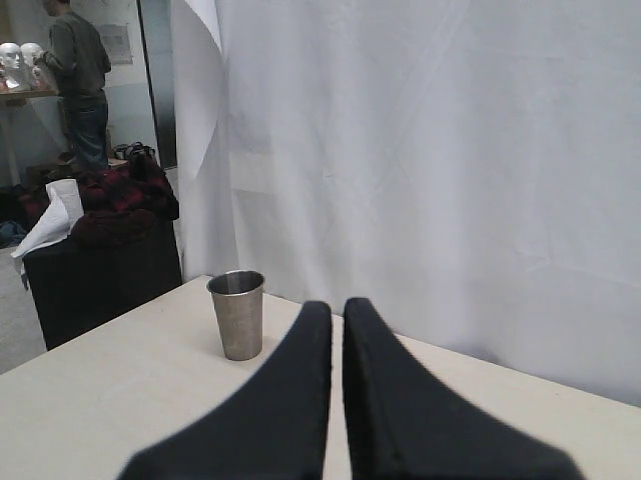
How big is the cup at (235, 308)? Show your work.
Physical size ≈ 14.8 cm
Edge pixels: (235, 271), (235, 360)
Size in pixels = 360 - 271 = 89 px
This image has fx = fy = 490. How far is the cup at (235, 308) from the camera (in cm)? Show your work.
Distance from the camera = focal length · physical size / size in pixels = 490 · 14.8 / 89 = 81.5 cm
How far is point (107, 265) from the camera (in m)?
1.073
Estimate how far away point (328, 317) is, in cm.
10.6
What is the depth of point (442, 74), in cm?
68.6
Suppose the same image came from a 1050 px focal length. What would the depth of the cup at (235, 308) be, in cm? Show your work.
Distance from the camera = focal length · physical size / size in pixels = 1050 · 14.8 / 89 = 174.6 cm
